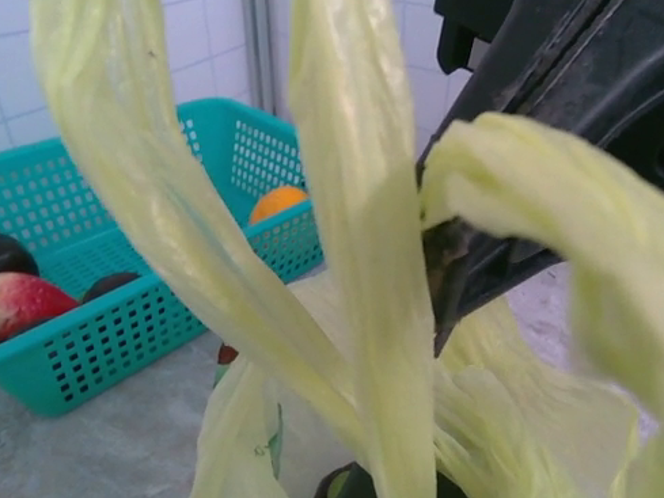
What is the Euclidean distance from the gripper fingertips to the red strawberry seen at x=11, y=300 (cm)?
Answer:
43.7cm.
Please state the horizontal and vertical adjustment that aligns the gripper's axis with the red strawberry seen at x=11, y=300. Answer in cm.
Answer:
Left 30.8cm, then down 15.9cm.
